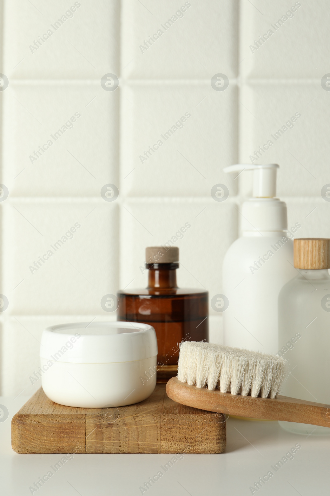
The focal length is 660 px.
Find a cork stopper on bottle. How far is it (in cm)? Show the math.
Location: (162, 255)
Edge pixels: (145, 255), (178, 254)
Apparent span = √((178 - 145)² + (255 - 254)²) = 33 px
Real span ≈ 2.6 cm
Depth = focal length × real span / apparent span = 660 × 2.6 / 33 = 52.0 cm
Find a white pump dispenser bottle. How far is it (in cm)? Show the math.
Location: (257, 266)
Edge pixels: (251, 349), (267, 165)
Apparent span = √((267 - 251)² + (349 - 165)²) = 185 px
Real span ≈ 14.1 cm
Depth = focal length × real span / apparent span = 660 × 14.1 / 185 = 50.3 cm
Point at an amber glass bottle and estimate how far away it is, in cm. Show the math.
Location: (166, 306)
Edge pixels: (148, 247), (174, 368)
Apparent span = √((174 - 148)² + (368 - 247)²) = 124 px
Real span ≈ 9.9 cm
Depth = focal length × real span / apparent span = 660 × 9.9 / 124 = 52.7 cm
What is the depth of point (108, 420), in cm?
43.3
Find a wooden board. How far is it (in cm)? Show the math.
Location: (117, 428)
Edge pixels: (11, 427), (225, 428)
Apparent span = √((225 - 11)² + (428 - 427)²) = 214 px
Real span ≈ 14.0 cm
Depth = focal length × real span / apparent span = 660 × 14.0 / 214 = 43.2 cm
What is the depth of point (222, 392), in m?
0.439
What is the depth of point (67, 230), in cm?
61.6
